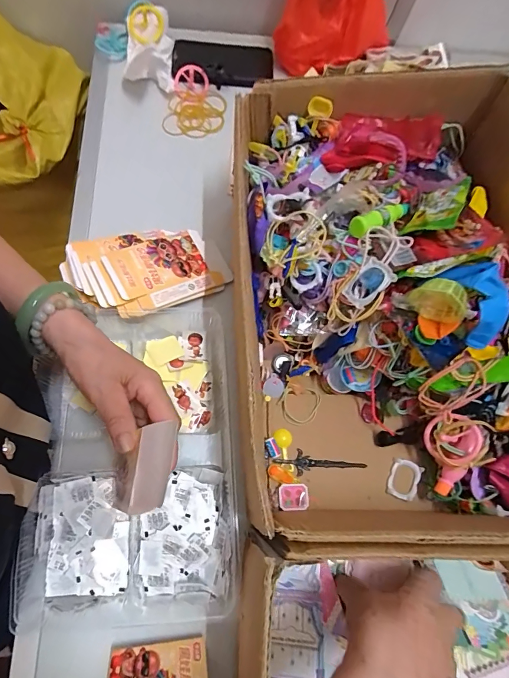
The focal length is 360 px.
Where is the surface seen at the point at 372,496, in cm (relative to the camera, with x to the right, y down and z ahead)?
(12.7, 17.8, 38.5)

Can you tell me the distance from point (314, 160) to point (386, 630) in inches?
16.85

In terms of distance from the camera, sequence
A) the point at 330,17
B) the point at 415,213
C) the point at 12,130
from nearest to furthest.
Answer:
the point at 415,213 < the point at 12,130 < the point at 330,17

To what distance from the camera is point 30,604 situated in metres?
0.286

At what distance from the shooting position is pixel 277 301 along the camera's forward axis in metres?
0.401

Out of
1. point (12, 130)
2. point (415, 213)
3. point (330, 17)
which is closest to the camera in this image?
point (415, 213)

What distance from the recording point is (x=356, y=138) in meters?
0.422

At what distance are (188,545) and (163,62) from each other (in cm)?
66.5

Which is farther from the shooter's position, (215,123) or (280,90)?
(215,123)

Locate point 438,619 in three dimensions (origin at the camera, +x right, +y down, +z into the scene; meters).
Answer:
(0.148, 0.232, 0.278)

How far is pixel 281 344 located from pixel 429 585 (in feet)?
0.900

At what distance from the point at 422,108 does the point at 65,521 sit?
0.586 metres

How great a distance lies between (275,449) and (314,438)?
0.160ft

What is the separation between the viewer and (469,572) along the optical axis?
0.356 meters

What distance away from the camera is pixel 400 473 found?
1.297 feet

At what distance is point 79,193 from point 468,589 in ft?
2.188

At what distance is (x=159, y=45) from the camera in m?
0.593

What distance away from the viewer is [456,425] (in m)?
0.371

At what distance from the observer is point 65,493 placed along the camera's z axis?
0.338m

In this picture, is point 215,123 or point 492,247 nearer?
point 492,247

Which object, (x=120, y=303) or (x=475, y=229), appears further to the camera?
(x=120, y=303)

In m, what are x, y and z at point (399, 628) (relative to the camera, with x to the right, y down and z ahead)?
(0.106, 0.217, 0.248)

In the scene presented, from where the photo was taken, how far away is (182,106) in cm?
58.8
